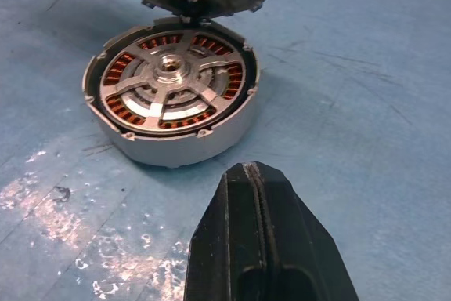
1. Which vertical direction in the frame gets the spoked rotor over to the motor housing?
Down.
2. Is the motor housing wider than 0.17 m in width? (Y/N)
N.
